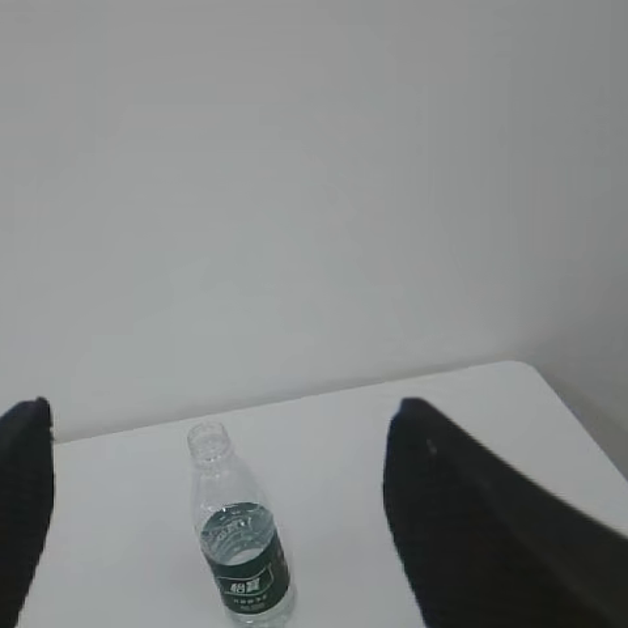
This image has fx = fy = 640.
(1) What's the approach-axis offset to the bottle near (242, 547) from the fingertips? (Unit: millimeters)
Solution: 245 mm
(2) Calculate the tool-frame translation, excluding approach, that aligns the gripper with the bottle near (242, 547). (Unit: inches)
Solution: right 0.9 in, then down 11.3 in
